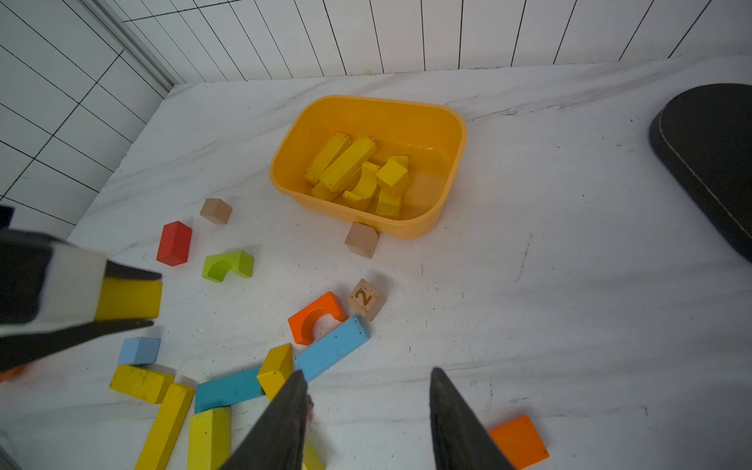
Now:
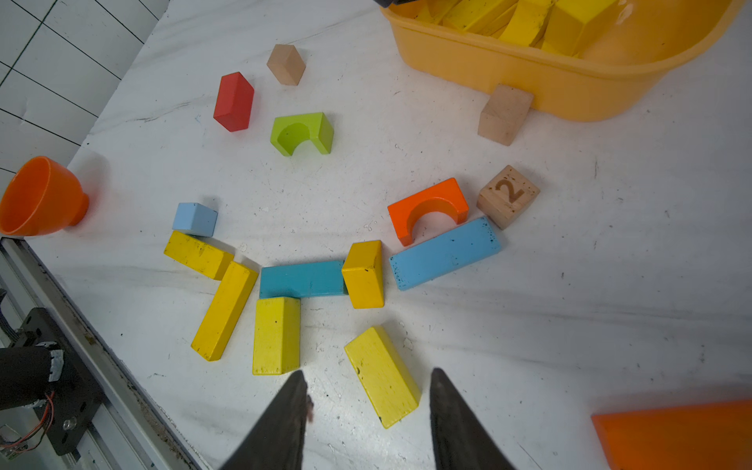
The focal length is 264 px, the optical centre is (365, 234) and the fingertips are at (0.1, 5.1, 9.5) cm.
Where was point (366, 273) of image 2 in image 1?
[275, 376]
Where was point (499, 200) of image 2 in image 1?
[358, 305]
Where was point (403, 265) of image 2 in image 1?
[304, 362]
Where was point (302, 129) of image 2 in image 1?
[226, 263]
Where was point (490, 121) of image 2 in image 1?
[352, 247]
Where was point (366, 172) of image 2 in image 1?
[278, 288]
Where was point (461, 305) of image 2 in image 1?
[348, 385]
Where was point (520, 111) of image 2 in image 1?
[369, 238]
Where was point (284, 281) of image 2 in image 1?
[215, 393]
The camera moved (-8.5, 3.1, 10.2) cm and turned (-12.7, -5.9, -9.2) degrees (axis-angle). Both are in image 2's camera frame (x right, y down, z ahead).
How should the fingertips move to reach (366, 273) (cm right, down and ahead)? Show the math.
In image 1: (275, 376)
Lens distortion: small
Without the rotation = (275, 376) rotated by (12.7, 5.9, 9.2) degrees = (296, 293)
Shift in x = 296 - 366 = -70 px
Pixels from centre = 296 - 365 = -69 px
Depth = (focal length * move right - pixels from centre * move ahead) / shift = (264 * (-8.5) - (-69) * 10.2) / (-70) = (-2244 - (-703.8)) / (-70) = -1540.2 / (-70) = 22.0 cm
Right of the camera ≈ 0.1 cm
Down from the camera ≈ 3.1 cm
From the fingertips = (right, down, depth) - fingertips = (0.1, 3.1, 22.0) - (0.1, 5.1, 9.5) = (0.0, -2.0, 12.5) cm
Between the fingers? no
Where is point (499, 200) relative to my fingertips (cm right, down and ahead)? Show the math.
In image 1: (358, 305)
Lens distortion: small
Without the rotation = (358, 305) rotated by (12.7, 5.9, 9.2) degrees = (379, 245)
Shift in x = 379 - 499 = -120 px
Pixels from centre = 379 - 365 = 14 px
Depth = (focal length * move right - pixels from centre * move ahead) / shift = (264 * (-8.5) - 14 * 10.2) / (-120) = (-2244 - 142.8) / (-120) = -2386.8 / (-120) = 19.9 cm
Right of the camera ≈ 10.3 cm
Down from the camera ≈ -2.3 cm
From the fingertips = (right, down, depth) - fingertips = (10.3, -2.3, 19.9) - (0.1, 5.1, 9.5) = (10.2, -7.4, 10.4) cm
Between the fingers? no
